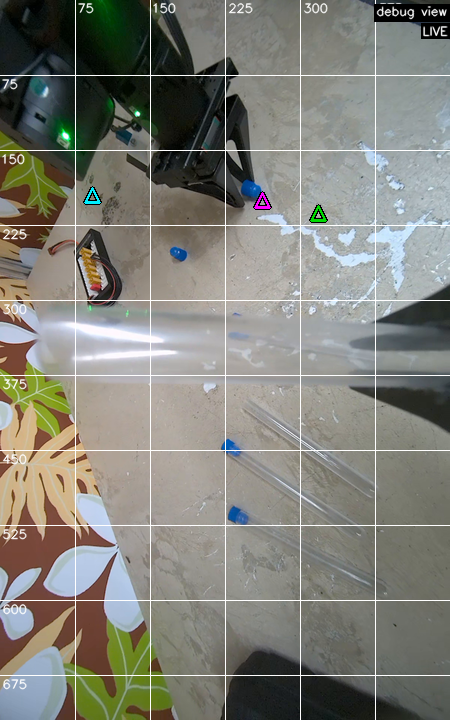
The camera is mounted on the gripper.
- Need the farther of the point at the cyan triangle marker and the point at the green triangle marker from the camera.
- The point at the cyan triangle marker.
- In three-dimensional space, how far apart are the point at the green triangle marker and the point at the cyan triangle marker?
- Roughly 45.3 centimetres.
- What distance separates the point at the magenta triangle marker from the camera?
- Roughly 30.9 centimetres.
